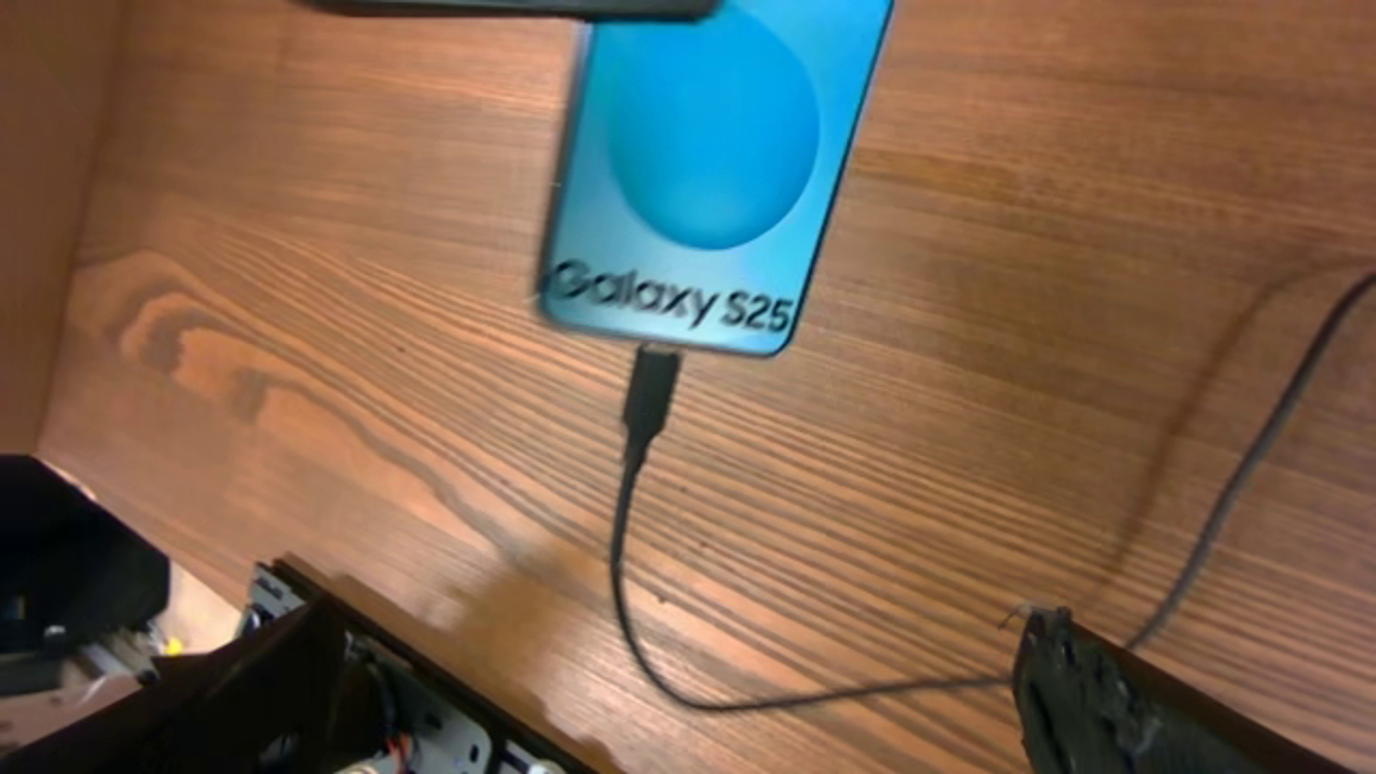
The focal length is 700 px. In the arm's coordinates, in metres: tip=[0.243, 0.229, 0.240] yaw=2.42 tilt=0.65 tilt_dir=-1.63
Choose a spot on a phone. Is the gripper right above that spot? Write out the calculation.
Phone: at (710, 151)
Where the gripper would land: (913, 494)
Offset right in the picture ≈ -0.020 m
Offset up in the picture ≈ 0.093 m
Picture right, in the arm's axes = (cos(yaw), sin(yaw)) = (cos(2.42), sin(2.42)) = (-0.751, 0.661)
Picture up, in the arm's axes = (-sin(yaw), cos(yaw)) = (-0.661, -0.751)
Move = offset right × picture right + offset up × picture up = -0.020 × (-0.751, 0.661) + 0.093 × (-0.661, -0.751) = (-0.046, -0.083) m
Goal = tip + move = (0.243, 0.229) + (-0.046, -0.083) = (0.197, 0.146) m
Length of the move = √((-0.046)² + (-0.083)²) = 0.095 m
Lined up (within 0.02 m)? 0.095 ≥ 0.02, so no
